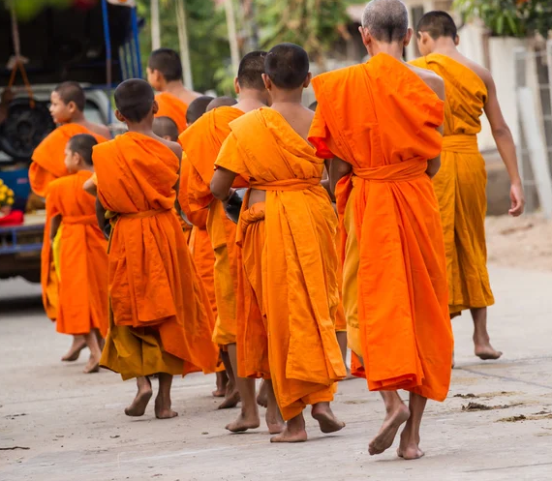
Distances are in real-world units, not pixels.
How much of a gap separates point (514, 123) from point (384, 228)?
30.8 metres

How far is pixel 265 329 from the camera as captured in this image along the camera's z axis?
1111 centimetres

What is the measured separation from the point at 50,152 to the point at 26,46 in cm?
901

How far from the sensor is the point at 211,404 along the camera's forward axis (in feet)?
45.4

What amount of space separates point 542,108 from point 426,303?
81.3ft

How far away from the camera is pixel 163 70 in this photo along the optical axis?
17860 mm

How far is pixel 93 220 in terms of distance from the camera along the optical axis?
17.7m

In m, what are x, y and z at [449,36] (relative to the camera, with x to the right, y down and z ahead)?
(1.06, -1.25, 14.84)

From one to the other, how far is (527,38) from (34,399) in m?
24.2

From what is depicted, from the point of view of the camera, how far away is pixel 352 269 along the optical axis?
9.91 m

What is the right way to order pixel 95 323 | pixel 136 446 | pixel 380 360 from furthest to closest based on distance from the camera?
pixel 95 323 → pixel 136 446 → pixel 380 360

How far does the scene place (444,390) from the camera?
31.2ft

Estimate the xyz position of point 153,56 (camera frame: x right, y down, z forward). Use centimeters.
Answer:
(-90, -135, 1783)

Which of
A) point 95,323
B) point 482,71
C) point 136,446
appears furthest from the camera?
point 95,323

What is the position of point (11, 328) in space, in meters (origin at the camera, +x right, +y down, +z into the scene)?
(-2.55, 0.85, 23.35)

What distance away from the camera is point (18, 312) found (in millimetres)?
26520

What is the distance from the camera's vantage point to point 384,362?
9359 millimetres

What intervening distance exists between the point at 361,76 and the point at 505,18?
69.0ft

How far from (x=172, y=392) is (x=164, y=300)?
200 cm

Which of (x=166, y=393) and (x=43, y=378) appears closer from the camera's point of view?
(x=166, y=393)

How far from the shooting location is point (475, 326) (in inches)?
582

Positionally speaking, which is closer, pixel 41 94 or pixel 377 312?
pixel 377 312
